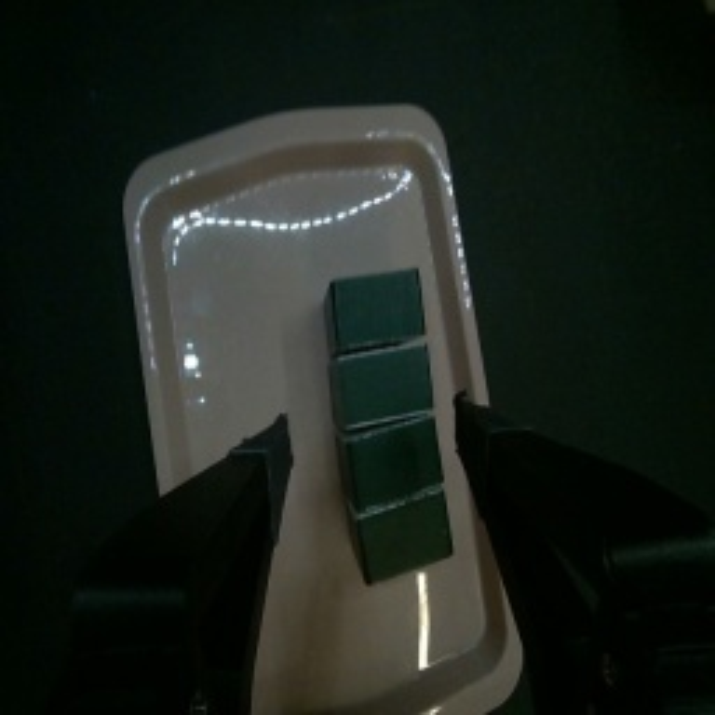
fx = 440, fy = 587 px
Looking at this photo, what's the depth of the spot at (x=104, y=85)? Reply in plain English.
It's roughly 20.9 centimeters from the lens.
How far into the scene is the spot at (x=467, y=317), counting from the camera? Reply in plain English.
Looks like 21.5 centimeters.
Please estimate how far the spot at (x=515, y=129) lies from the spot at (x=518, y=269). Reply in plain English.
Approximately 5.6 centimeters.
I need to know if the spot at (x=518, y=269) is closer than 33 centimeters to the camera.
Yes
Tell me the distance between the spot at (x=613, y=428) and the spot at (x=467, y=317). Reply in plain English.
9.4 centimeters or so.
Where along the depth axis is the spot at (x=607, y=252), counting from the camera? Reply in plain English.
Roughly 23.5 centimeters from the viewpoint.
